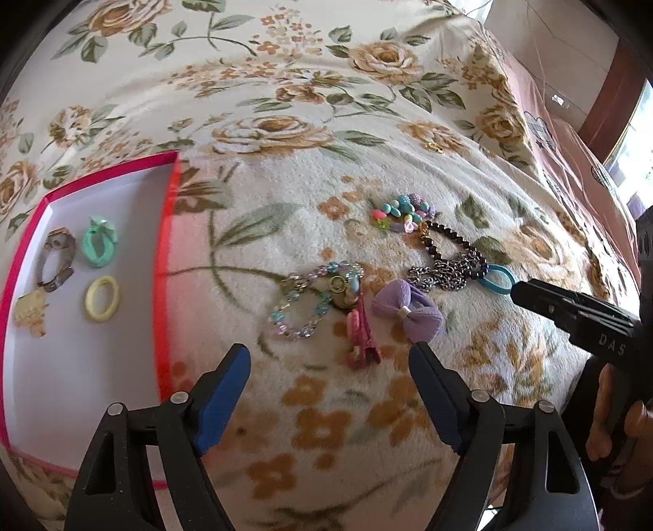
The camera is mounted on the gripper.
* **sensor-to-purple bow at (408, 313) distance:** 15.4cm
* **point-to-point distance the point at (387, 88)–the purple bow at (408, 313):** 52.9cm
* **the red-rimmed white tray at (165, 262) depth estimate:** 15.8cm
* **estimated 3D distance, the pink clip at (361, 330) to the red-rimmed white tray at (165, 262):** 14.8cm
